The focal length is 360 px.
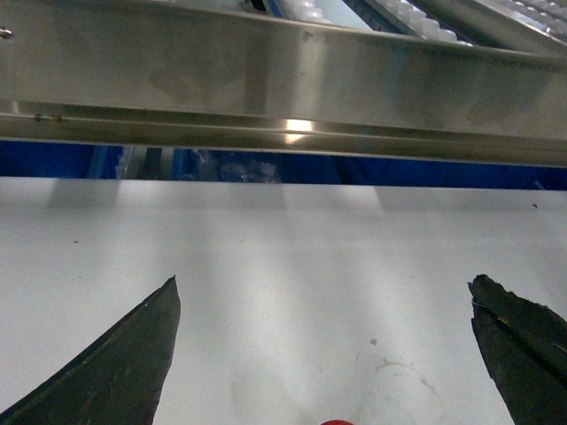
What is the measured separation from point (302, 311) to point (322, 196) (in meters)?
0.134

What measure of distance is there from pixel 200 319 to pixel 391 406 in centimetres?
15.9

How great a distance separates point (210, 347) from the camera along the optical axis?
0.265 metres

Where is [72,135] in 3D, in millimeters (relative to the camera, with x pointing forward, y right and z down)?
(248, -153, -59)

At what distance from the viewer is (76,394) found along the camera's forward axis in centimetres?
6.6

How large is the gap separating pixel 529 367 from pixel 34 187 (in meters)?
0.378

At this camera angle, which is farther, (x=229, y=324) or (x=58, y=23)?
(x=229, y=324)

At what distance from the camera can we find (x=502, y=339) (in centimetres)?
8.5

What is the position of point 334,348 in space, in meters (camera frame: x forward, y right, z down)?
(0.284, 0.034, 0.104)

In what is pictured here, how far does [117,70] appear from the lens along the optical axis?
0.218 metres

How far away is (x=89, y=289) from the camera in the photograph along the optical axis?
0.896 feet

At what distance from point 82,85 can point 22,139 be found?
61 millimetres

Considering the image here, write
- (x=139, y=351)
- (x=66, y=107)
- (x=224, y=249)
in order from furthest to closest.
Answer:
(x=224, y=249)
(x=66, y=107)
(x=139, y=351)

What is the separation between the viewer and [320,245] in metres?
0.343

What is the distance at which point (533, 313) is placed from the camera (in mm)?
82

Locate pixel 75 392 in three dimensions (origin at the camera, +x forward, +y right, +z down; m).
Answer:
(0.065, -0.040, 0.032)

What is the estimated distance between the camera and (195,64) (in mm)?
223

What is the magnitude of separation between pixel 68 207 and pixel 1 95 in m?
0.116

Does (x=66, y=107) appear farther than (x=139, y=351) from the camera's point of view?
Yes

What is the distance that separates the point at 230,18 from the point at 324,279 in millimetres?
216

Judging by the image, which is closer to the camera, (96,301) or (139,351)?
(139,351)

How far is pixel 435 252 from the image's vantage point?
14.43 inches

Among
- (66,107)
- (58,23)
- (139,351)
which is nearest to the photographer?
(139,351)
